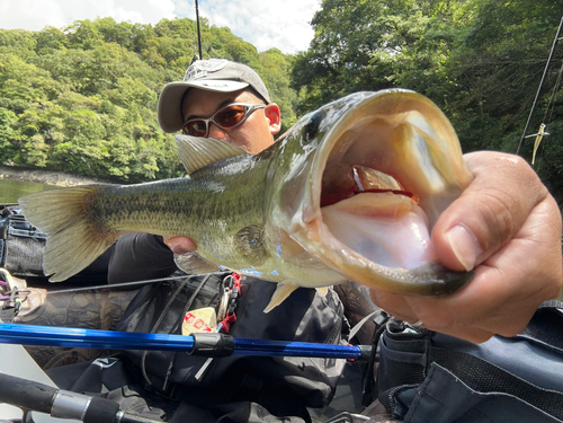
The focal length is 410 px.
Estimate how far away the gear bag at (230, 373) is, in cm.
48.9
